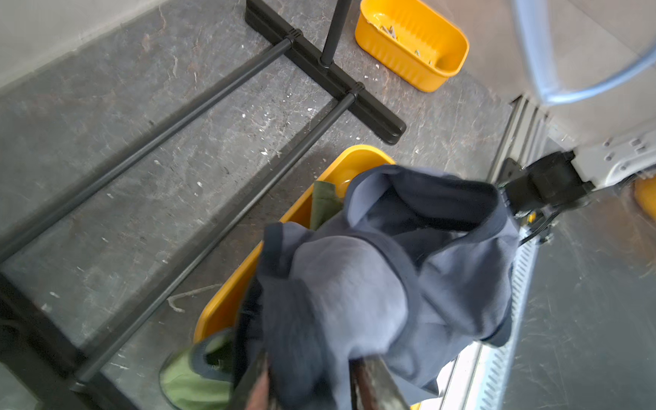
### What depth would a depth sensor at the camera report for the small yellow tub located at (405, 63)?
1: 14.8 in
2: 21.5 in
2

### How distant is the spot at pixel (302, 80) from the large yellow bin located at (228, 295)?
1: 15.4 in
2: 7.8 in
1

### Do you think the black rack located at (326, 68) or the olive tank tops located at (197, 381) is closer to the camera?
1: the black rack
2: the olive tank tops
2

### Which one is closer up, the large yellow bin located at (228, 295) or the spot at pixel (570, 34)?
1: the spot at pixel (570, 34)
2: the large yellow bin located at (228, 295)
2

